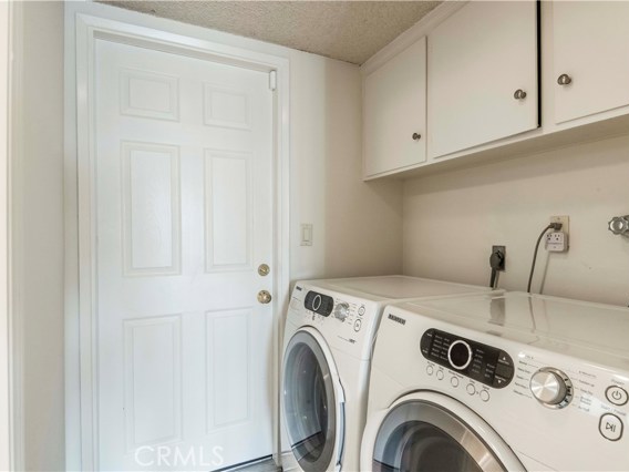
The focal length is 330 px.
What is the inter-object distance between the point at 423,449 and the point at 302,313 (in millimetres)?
710

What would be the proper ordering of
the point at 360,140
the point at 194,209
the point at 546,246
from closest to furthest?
the point at 546,246
the point at 194,209
the point at 360,140

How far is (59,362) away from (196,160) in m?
1.02

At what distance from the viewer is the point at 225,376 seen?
5.63ft

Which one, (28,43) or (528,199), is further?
(528,199)

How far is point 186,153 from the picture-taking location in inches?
64.5

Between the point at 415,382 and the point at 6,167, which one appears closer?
the point at 6,167

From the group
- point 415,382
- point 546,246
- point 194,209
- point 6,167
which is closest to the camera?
point 6,167

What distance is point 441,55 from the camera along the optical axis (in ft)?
4.64

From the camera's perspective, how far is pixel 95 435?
1463 mm

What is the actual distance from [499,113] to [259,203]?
1.17 meters

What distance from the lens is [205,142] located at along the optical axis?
1.68m

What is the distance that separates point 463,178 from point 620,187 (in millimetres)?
653

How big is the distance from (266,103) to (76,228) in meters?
1.08

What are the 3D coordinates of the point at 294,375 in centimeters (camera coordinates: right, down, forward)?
(-9, 60, 144)

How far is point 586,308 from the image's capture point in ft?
3.26

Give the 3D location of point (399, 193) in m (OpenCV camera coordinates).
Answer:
(0.54, -0.27, 2.09)

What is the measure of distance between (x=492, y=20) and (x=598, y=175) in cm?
68

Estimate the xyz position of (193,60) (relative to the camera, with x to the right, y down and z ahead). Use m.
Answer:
(-0.60, -0.87, 1.65)

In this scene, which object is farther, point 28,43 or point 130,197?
point 130,197

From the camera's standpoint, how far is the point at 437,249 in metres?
1.83

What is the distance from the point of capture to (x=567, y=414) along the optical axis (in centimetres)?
54

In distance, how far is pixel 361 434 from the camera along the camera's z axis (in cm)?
100
